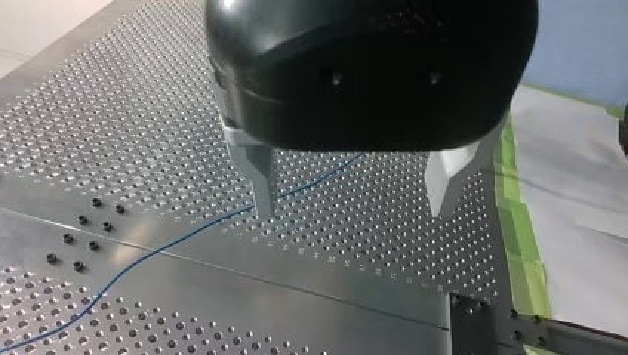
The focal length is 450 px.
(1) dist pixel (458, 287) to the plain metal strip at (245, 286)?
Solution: 26.6 cm.
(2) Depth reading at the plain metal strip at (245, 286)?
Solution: 51.1 cm.
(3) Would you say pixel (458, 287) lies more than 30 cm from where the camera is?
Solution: Yes.
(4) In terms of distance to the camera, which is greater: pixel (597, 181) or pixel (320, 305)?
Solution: Pixel (597, 181).
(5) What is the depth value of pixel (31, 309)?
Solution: 44.6 cm.
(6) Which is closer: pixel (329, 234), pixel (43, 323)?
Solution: Pixel (43, 323).
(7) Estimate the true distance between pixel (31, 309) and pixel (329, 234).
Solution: 33.7 cm.
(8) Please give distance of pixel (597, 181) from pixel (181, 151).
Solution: 72.1 cm.
